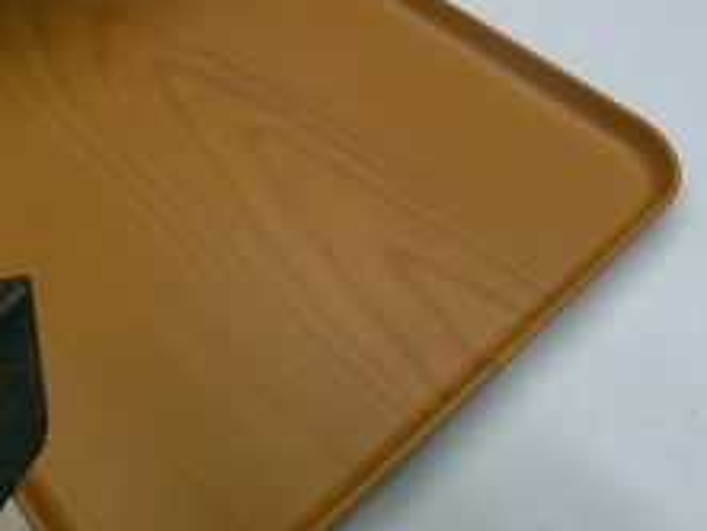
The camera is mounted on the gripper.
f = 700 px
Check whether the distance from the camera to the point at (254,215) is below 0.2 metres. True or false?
False.
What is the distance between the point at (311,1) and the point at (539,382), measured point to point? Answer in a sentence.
The point at (539,382) lies at a distance from the point at (311,1) of about 221 millimetres.
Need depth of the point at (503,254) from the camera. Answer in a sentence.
The point at (503,254) has a depth from the camera of 259 millimetres.
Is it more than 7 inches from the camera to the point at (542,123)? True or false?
True.
